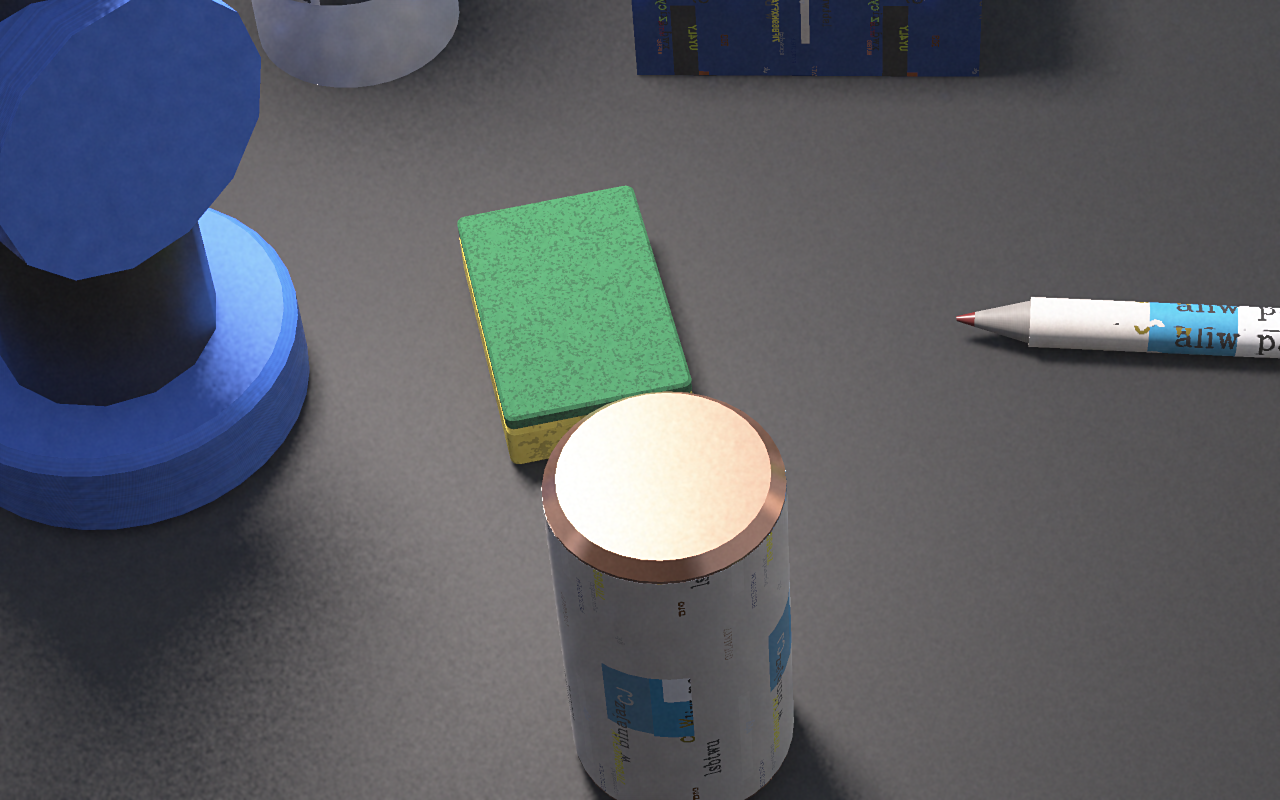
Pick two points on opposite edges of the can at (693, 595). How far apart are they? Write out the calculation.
Physical size ≈ 6.4 cm
Opposite edges: (555, 599), (789, 593)
Size in the image = √((789 − 555)² + (599 − 593)²) = 234 px
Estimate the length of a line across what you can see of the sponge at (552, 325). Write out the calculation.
Physical size ≈ 6.3 cm
Opposite edges: (482, 343), (666, 298)
Size in the image = √((666 − 482)² + (343 − 298)²) = 189 px
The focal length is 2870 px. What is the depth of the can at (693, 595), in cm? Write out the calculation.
Distance = focal length × physical size / size in the image = 2870 × 6.4 / 234 = 78.5 cm
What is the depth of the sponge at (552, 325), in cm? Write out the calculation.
Distance = focal length × physical size / size in the image = 2870 × 6.3 / 189 = 95.7 cm
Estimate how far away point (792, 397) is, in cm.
94.7
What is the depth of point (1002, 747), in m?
0.85
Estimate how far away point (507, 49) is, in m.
1.07
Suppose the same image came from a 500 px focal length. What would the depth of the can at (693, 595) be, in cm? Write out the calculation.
Distance = focal length × physical size / size in the image = 500 × 6.4 / 234 = 13.7 cm
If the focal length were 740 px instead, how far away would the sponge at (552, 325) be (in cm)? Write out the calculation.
Distance = focal length × physical size / size in the image = 740 × 6.3 / 189 = 24.7 cm
